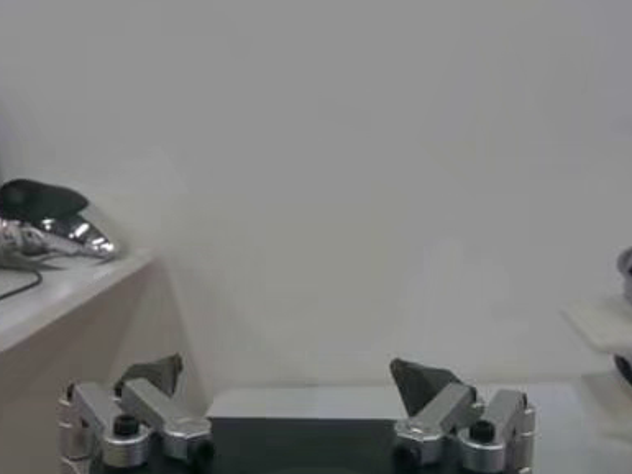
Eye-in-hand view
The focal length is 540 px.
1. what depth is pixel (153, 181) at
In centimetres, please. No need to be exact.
73 cm.
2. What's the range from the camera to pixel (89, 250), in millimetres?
676 mm.
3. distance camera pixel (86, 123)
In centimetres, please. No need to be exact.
73 cm.
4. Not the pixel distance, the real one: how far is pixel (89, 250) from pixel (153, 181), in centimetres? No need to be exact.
13 cm.
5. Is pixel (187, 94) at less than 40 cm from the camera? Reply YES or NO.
NO.
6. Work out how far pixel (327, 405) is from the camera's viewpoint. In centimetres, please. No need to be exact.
69 cm.
